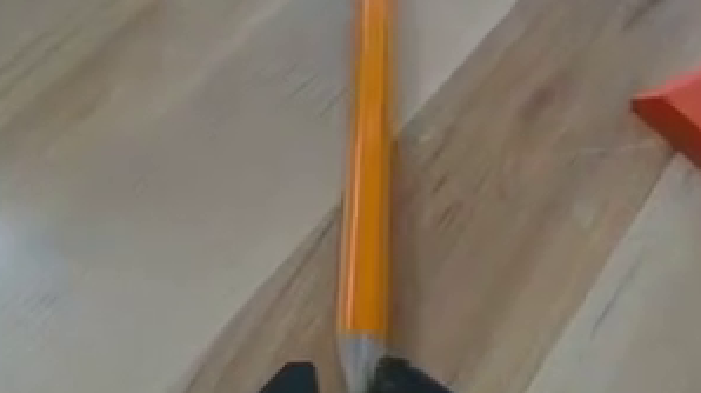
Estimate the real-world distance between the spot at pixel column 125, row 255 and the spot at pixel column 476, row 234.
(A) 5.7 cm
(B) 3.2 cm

A

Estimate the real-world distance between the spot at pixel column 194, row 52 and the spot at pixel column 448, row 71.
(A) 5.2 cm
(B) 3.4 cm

A

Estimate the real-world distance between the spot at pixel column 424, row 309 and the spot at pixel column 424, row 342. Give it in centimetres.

0.5 cm.

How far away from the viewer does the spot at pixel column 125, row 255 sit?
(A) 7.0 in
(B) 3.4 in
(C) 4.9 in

C

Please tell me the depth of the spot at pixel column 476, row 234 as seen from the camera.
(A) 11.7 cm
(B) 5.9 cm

A

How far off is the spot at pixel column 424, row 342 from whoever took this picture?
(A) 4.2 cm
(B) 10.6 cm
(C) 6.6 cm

B

